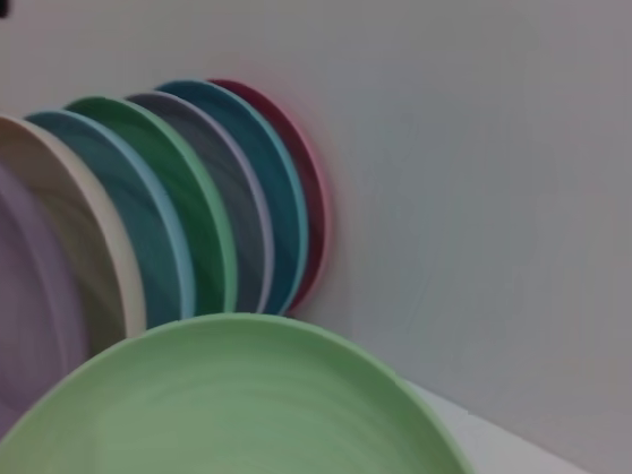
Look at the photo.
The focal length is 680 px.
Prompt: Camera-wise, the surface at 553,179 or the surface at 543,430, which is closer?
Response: The surface at 553,179

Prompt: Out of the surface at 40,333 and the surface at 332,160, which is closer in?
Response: The surface at 40,333

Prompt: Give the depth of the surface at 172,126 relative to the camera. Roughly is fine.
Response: ~17 inches

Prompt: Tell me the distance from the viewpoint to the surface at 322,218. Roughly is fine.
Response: ~18 inches

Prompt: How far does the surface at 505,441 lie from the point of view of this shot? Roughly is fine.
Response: ~19 inches

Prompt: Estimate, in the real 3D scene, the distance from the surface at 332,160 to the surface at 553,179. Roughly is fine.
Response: ~6 inches

